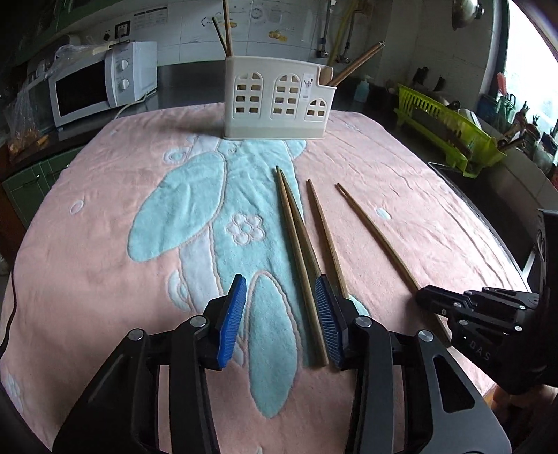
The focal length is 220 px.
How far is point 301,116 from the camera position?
340 millimetres

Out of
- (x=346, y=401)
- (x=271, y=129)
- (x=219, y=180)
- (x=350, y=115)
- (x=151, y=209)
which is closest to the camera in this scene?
(x=346, y=401)

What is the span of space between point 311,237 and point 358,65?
0.999ft

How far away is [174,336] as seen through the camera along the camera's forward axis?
65mm

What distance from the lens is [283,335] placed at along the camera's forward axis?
5.59 inches

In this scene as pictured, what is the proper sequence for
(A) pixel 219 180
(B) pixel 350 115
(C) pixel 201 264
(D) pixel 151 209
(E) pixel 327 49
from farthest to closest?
(E) pixel 327 49 → (B) pixel 350 115 → (A) pixel 219 180 → (D) pixel 151 209 → (C) pixel 201 264

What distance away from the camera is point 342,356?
2.62 inches

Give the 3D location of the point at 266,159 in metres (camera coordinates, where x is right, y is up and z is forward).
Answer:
(-0.021, 0.097, 0.303)

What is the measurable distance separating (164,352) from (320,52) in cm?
126.9

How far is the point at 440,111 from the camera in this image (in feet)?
1.68

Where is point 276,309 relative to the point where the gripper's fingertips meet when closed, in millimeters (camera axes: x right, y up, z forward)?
(-4, -29, 25)

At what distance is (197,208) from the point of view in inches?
8.47

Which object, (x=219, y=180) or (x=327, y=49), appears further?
(x=327, y=49)

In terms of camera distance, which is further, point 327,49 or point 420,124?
point 327,49

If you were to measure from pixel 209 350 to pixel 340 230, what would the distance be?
0.19 m

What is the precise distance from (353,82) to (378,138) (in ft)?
2.73

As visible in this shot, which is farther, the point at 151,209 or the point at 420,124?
the point at 420,124

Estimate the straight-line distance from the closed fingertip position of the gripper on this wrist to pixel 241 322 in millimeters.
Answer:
48

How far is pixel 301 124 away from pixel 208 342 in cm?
36.6

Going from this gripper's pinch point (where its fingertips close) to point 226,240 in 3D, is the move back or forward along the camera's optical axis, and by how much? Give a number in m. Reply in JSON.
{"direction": "forward", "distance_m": 0.063}

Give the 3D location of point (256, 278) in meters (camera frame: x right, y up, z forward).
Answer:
(-0.021, -0.043, 0.173)

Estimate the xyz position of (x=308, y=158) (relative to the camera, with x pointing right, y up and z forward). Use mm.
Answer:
(43, 105, 323)

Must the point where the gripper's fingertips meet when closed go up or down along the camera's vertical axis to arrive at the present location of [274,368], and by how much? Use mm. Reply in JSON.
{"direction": "down", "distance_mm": 62}

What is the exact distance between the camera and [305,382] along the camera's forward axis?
4.65 inches

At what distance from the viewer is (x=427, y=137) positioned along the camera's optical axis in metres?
0.61

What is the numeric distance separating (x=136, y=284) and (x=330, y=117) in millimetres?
562

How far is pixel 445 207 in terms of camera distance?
0.978ft
